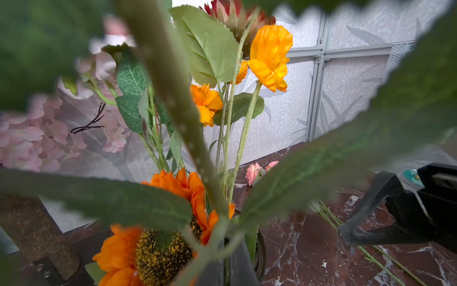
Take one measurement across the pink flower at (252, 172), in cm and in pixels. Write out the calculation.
Actual size ~ 6.5 cm
Edges: (248, 181), (257, 163)
Apparent size = sqrt((257 - 248)**2 + (181 - 163)**2) = 20 px
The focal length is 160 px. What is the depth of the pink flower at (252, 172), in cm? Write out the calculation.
Distance = focal length * actual size / apparent size = 160 * 6.5 / 20 = 52.0 cm
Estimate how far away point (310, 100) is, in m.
0.768
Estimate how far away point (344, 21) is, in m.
0.597
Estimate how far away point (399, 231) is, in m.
0.159
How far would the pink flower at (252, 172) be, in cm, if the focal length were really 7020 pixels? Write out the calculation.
Distance = focal length * actual size / apparent size = 7020 * 6.5 / 20 = 2281.5 cm
